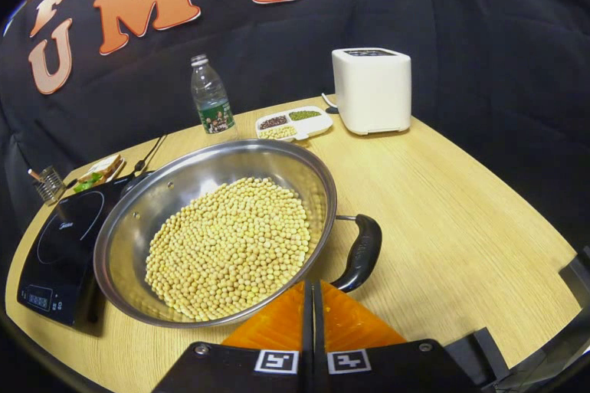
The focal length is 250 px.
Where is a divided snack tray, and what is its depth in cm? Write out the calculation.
Location: (293, 123)
Edge pixels: (256, 132), (330, 117)
Span in pixels = √((330 − 256)² + (132 − 117)²) = 76 px
Real span ≈ 16.6 cm
Distance = focal length × real span / span in pixels = 250 × 16.6 / 76 = 54.6 cm
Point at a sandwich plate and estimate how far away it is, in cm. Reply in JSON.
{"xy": [99, 171], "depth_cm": 43.8}
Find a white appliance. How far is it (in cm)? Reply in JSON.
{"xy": [372, 89], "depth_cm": 38.2}
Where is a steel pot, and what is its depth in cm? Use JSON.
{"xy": [124, 250], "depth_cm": 22.9}
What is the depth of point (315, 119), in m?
0.525
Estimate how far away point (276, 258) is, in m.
0.240
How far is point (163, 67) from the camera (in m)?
0.589
